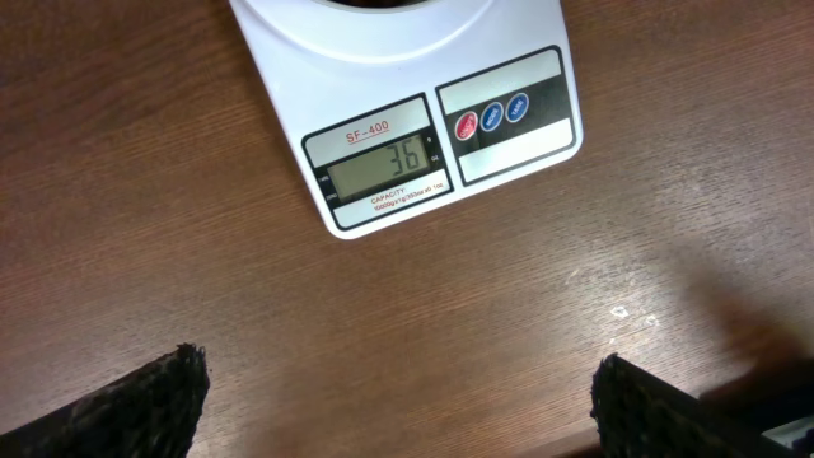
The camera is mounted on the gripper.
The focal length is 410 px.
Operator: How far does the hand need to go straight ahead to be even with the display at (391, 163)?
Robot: 14.4 cm
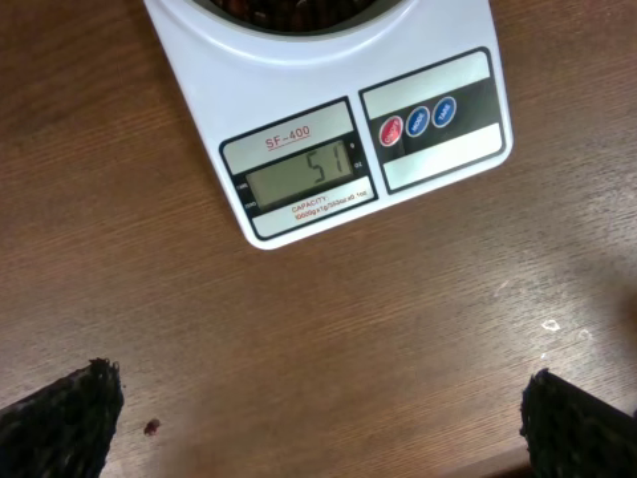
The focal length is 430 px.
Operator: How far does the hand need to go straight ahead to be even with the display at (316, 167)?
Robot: 14.4 cm
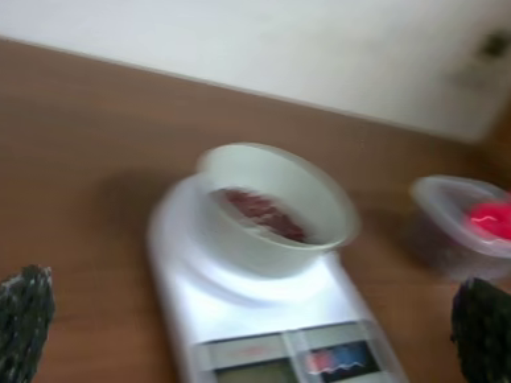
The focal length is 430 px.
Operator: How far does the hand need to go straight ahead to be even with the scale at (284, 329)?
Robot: 13.9 cm
